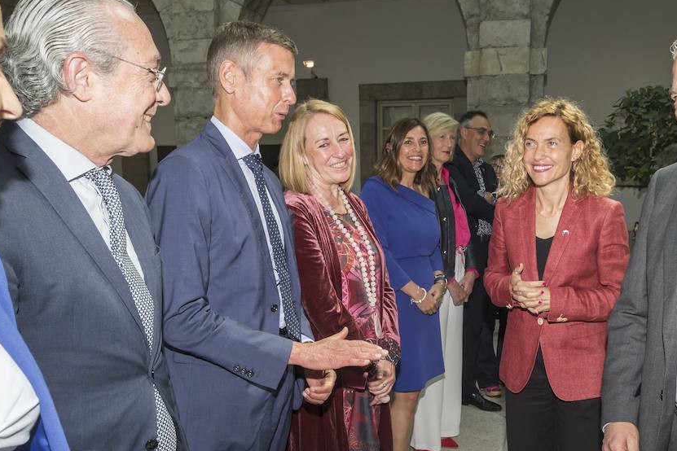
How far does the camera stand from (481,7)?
6.65 metres

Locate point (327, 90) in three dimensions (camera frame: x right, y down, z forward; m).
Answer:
(-0.19, -2.47, 12.53)

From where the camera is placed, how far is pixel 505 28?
652 centimetres

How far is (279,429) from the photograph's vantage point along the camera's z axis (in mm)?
2080

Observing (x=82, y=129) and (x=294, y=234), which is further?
(x=294, y=234)

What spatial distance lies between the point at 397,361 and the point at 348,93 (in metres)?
9.81

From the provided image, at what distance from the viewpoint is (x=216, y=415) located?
1920 mm

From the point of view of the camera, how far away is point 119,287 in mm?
1422

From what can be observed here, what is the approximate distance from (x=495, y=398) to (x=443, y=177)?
183 centimetres

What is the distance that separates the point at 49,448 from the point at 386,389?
184 cm

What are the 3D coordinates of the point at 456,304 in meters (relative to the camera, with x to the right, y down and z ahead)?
(0.78, 0.53, 4.30)

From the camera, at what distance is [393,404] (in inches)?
137

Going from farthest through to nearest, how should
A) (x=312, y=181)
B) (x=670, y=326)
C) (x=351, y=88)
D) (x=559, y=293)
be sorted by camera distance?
(x=351, y=88), (x=312, y=181), (x=559, y=293), (x=670, y=326)

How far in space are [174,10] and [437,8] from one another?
5.81 meters

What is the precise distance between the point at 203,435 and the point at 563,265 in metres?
1.41

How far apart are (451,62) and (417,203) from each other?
866 centimetres

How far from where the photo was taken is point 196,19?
292 inches

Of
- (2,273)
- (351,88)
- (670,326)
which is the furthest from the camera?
(351,88)

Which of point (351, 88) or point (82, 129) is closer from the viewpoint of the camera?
point (82, 129)

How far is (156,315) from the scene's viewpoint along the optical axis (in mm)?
1593

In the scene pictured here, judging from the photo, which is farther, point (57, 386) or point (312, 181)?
point (312, 181)

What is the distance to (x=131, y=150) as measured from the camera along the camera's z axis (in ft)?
5.43

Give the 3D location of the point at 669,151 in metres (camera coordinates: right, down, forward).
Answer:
(2.11, -0.48, 4.10)
